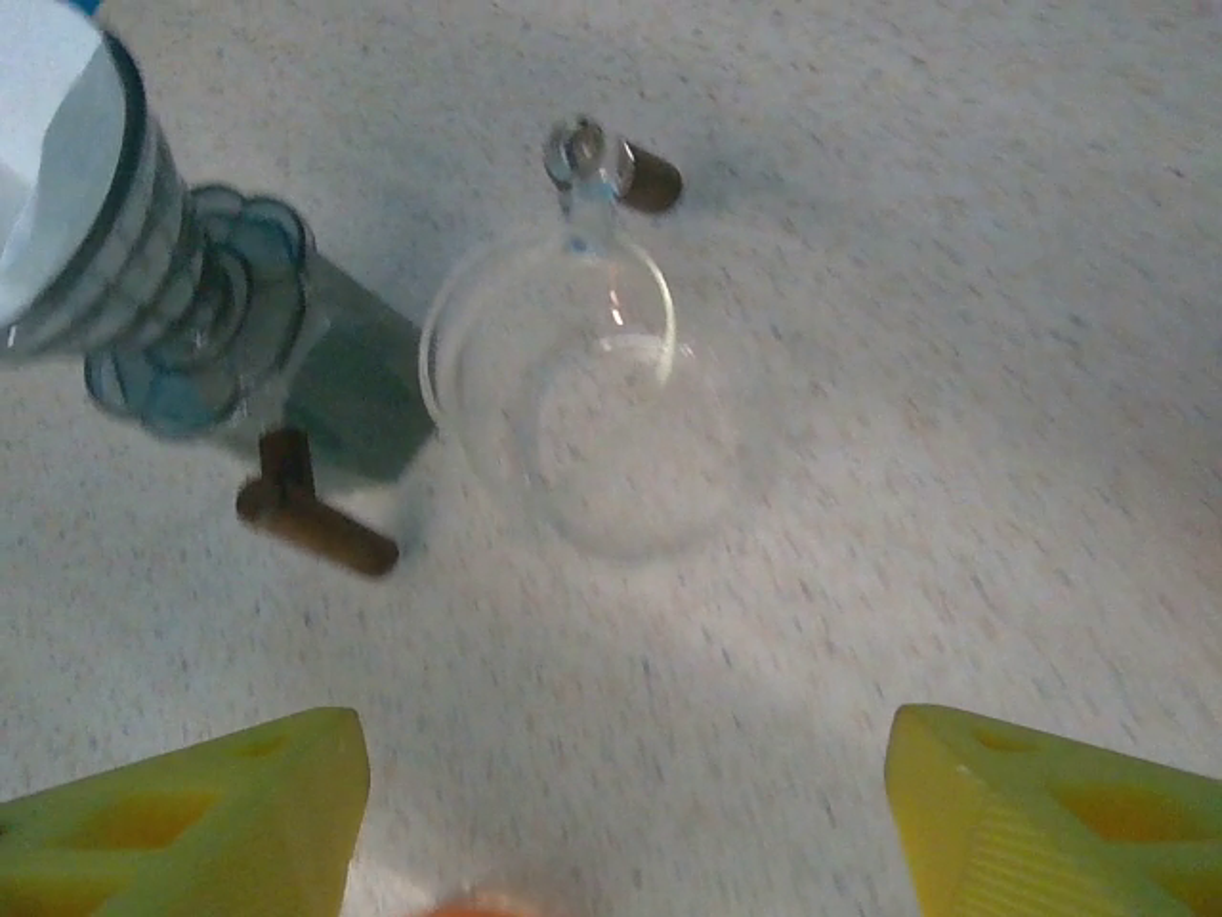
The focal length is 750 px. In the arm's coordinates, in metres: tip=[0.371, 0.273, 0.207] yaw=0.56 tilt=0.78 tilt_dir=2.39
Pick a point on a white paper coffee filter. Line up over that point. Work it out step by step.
White paper coffee filter: at (62, 90)
Spot straight below the gripper: (754, 708)
Offset right in the image ≈ -0.140 m
Offset up in the image ≈ 0.146 m
Image right, in the arm's axes = (cos(yaw), sin(yaw)) = (cos(0.56), sin(0.56)) = (0.847, 0.531)
Image up, in the arm's axes = (-sin(yaw), cos(yaw)) = (-0.531, 0.847)
Move = offset right * image right + offset up * image up = -0.140 * (0.847, 0.531) + 0.146 * (-0.531, 0.847) = (-0.196, 0.049) m
Target = tip + move = (0.371, 0.273) + (-0.196, 0.049) = (0.175, 0.322) m
Length of the move = sqrt((-0.196)^2 + 0.049^2) = 0.202 m
Lined up before the move (within 0.02 m)? 0.202 >= 0.02, so no
